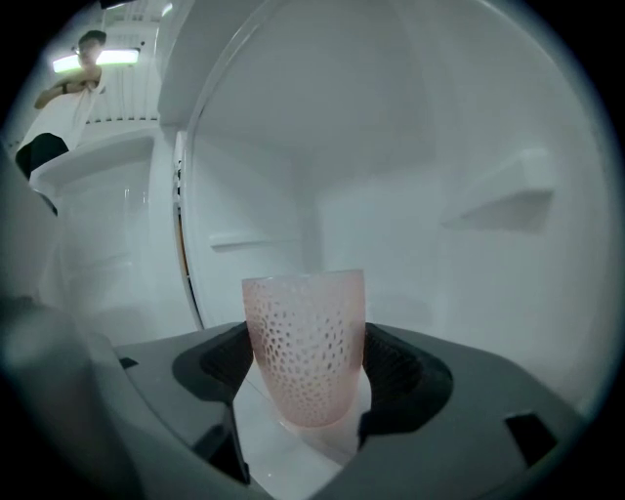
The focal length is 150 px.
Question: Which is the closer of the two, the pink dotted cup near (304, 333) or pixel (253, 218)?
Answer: The pink dotted cup near (304, 333) is nearer.

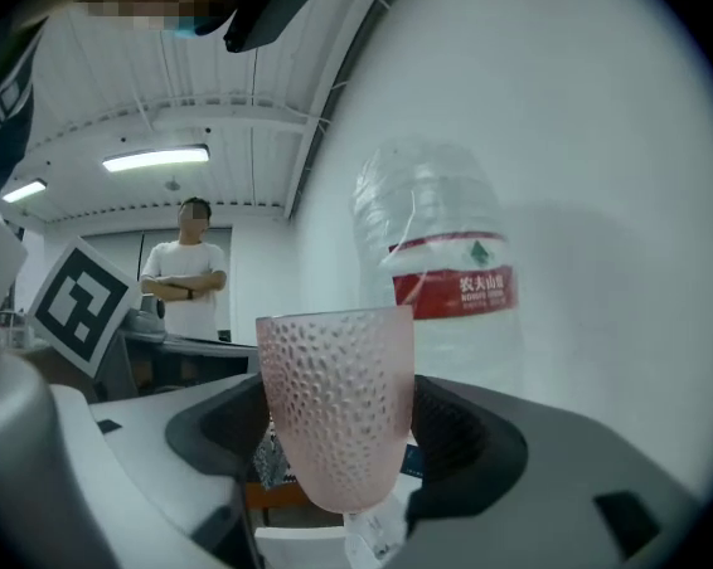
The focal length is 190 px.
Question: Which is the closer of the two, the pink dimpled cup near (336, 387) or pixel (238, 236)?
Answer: The pink dimpled cup near (336, 387) is nearer.

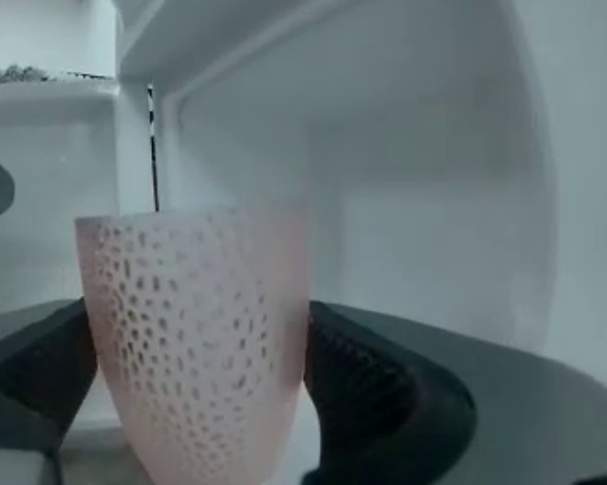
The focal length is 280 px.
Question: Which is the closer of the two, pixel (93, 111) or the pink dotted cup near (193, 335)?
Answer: The pink dotted cup near (193, 335) is nearer.

